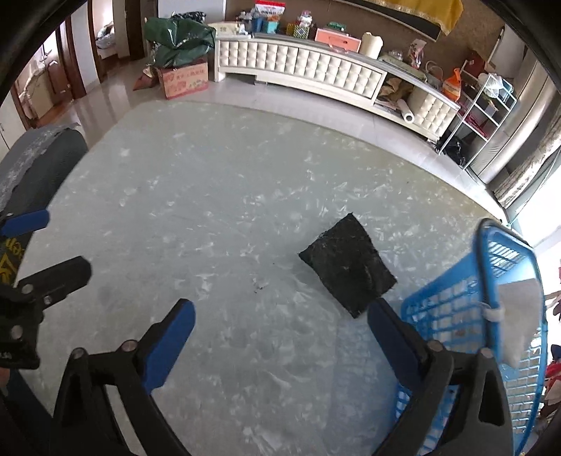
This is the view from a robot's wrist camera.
**Locate a black cloth and estimate the distance from the camera (mm). Not visible? Then just say 'skip'.**
(348,263), 183 millimeters

**Taking depth into account, what's the distance between the spot at pixel (110,198) and the spot at pixel (311,310)? Roughly is fine.**
254 millimeters

